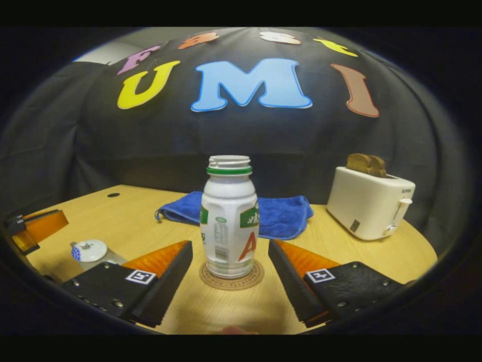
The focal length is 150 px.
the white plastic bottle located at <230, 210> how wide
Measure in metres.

About 0.055 m.

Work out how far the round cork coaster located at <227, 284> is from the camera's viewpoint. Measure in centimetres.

It's about 16.1 cm away.

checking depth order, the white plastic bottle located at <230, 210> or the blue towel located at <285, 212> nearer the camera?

The white plastic bottle sits closer.

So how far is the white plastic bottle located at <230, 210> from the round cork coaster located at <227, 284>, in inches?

About 4.8 in.

